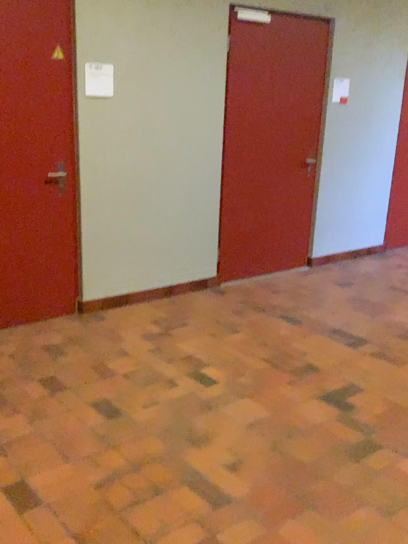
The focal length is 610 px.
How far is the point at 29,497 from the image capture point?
7.62 ft

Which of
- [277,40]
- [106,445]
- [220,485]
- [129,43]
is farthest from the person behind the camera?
[277,40]

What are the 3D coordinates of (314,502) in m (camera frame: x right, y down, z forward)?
(0.44, 0.91, 2.40)

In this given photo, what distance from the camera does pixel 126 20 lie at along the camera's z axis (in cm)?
406

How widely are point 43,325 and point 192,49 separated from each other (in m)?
2.25

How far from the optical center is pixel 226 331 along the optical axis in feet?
13.4

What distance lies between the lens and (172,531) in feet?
7.16

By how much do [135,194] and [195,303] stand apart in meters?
0.92

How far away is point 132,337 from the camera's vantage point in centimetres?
397

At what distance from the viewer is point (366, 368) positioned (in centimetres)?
364

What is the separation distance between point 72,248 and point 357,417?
223cm

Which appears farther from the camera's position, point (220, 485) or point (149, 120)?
point (149, 120)

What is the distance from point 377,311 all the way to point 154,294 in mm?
1665

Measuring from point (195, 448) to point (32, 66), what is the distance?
253cm

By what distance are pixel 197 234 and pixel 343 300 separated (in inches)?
49.1

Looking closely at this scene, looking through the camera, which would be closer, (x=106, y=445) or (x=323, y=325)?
(x=106, y=445)

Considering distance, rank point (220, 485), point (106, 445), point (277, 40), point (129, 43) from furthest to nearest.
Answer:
point (277, 40) > point (129, 43) > point (106, 445) > point (220, 485)

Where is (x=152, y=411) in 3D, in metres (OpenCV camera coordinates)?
(-0.26, 0.69, 3.02)

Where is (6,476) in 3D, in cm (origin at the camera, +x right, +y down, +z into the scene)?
(-80, 83, 244)

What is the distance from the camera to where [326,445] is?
112 inches

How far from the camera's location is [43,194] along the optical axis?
4.01 m

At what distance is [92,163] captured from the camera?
4168mm
